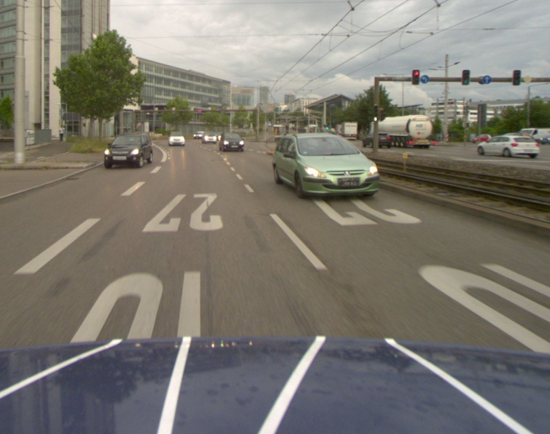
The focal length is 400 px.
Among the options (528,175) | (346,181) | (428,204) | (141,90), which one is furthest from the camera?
(141,90)

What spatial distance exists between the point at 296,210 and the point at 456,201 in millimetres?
5019

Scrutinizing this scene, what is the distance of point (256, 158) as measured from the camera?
24.7 metres

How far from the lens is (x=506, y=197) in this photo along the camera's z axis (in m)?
11.9

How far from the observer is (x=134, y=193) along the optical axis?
36.1 ft

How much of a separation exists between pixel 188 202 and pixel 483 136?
7512 centimetres

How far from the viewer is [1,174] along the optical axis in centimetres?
1366

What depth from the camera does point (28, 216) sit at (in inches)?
305

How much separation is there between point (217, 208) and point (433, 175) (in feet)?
42.0

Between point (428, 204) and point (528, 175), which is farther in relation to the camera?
point (528, 175)

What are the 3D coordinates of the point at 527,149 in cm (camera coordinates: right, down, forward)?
(1502, -450, 2819)

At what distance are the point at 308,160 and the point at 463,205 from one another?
3872mm

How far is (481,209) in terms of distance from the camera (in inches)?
419

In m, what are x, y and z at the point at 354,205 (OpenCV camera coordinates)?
(1.62, -0.30, 9.43)

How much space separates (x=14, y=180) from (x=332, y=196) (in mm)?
10900

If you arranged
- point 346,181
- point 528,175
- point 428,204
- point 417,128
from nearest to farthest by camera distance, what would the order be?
point 428,204 < point 346,181 < point 528,175 < point 417,128

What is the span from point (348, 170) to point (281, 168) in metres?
1.99

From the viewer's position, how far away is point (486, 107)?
65420mm

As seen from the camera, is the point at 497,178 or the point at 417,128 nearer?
the point at 497,178

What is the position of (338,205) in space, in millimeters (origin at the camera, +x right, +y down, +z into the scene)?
(1286, -316, 9543)

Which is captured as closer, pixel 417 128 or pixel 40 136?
pixel 40 136

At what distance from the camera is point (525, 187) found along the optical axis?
48.4 ft

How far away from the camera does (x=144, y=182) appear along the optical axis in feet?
44.8
